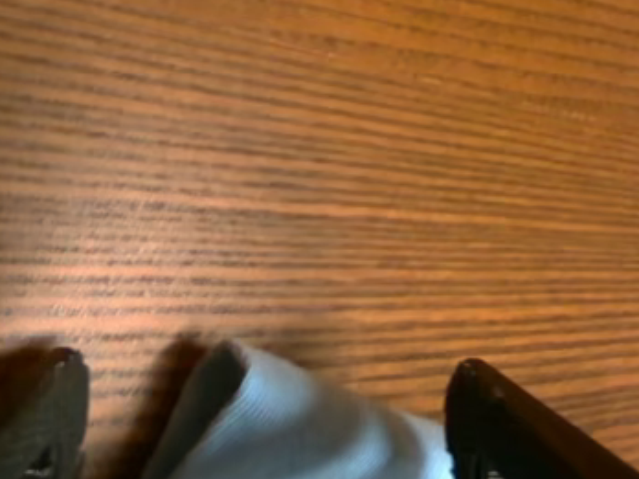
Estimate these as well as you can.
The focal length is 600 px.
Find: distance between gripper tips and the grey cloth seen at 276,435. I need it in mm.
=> 19 mm
